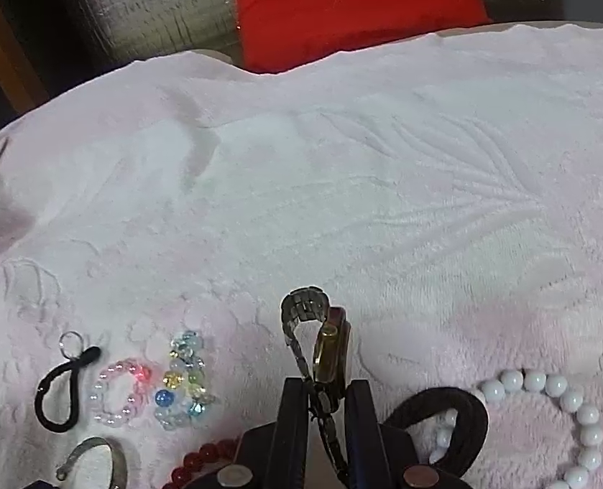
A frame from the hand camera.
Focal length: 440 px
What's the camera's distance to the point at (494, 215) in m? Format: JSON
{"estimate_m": 0.231}

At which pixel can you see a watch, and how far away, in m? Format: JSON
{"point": [329, 345], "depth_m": 0.126}

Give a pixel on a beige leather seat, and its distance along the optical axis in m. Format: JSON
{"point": null, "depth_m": null}

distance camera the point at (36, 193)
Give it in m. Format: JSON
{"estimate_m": 0.536}

